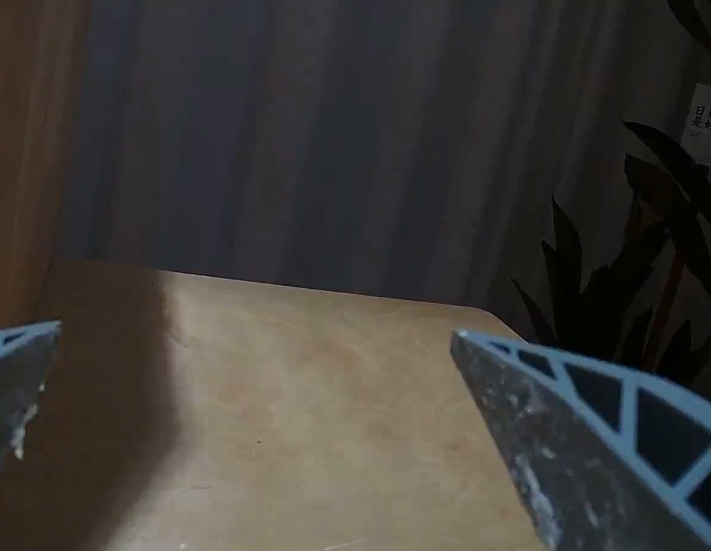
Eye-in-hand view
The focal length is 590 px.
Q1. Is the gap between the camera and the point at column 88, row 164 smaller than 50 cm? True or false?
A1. false

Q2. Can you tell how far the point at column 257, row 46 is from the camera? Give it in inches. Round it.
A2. about 38 in

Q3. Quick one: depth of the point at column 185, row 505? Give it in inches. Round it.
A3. about 11 in

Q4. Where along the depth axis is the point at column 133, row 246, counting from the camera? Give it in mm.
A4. about 1023 mm

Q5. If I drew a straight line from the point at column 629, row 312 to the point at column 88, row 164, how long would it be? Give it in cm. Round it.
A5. about 103 cm

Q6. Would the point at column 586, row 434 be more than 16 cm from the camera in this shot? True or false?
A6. false

